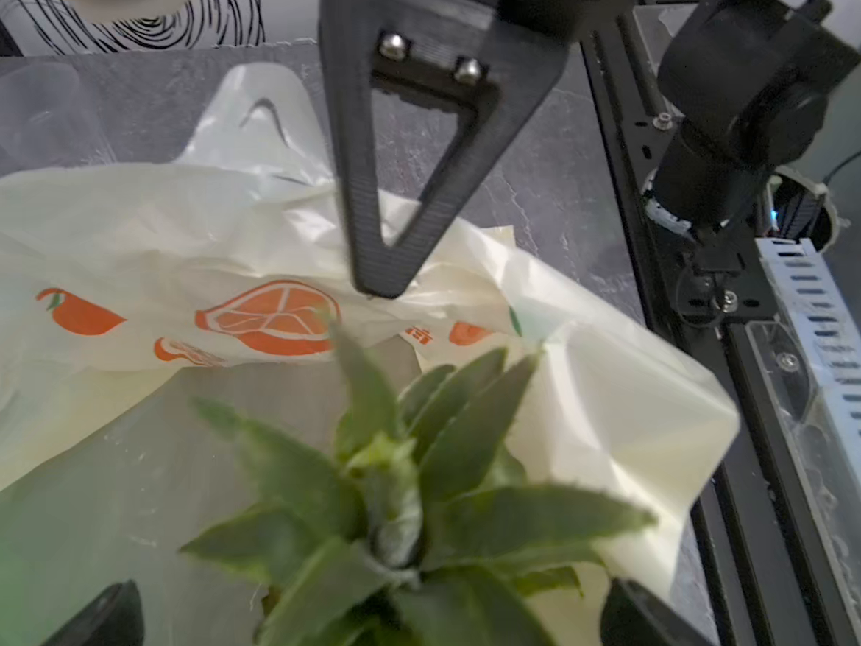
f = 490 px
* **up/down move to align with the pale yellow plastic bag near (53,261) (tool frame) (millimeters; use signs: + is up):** 30
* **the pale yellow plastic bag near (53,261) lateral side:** left
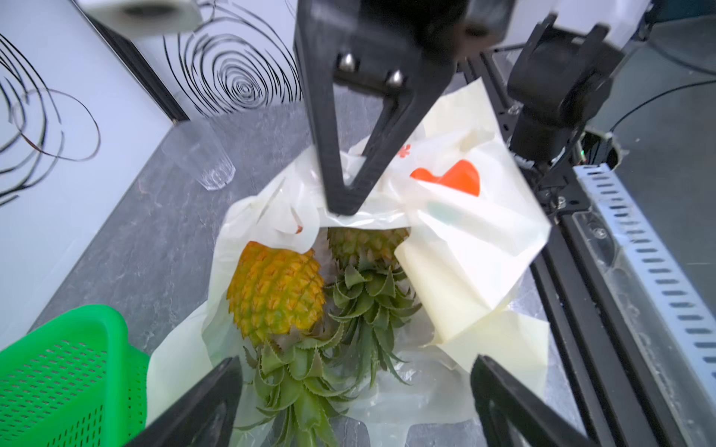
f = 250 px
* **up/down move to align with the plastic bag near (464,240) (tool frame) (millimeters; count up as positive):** 19
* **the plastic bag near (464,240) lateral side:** right
